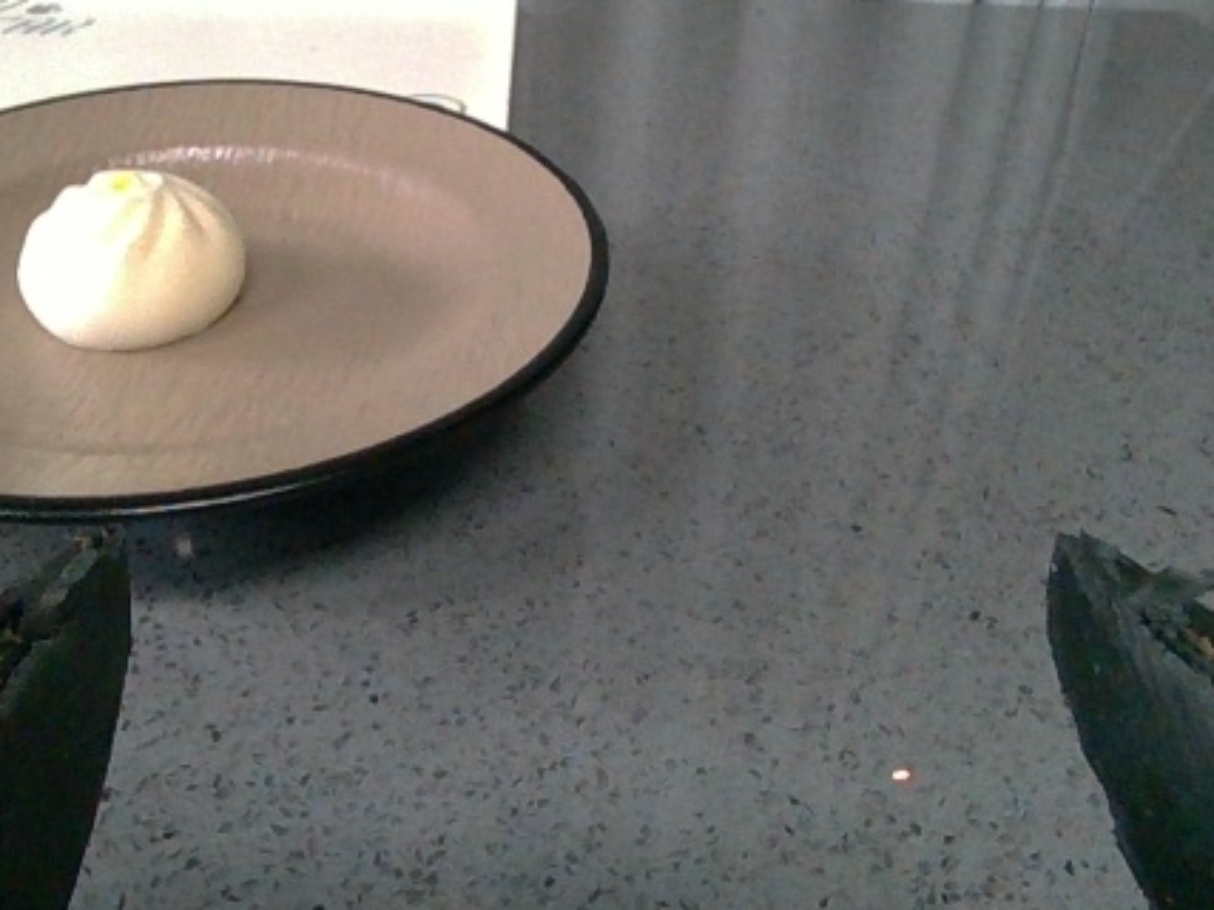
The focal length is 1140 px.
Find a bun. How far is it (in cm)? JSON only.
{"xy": [135, 260], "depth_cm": 29.0}
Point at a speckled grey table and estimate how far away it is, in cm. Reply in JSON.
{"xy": [899, 331], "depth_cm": 36.9}
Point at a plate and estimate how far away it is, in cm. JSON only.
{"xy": [390, 331], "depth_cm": 31.2}
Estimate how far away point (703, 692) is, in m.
0.236
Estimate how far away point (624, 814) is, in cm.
21.1
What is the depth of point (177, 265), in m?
0.295
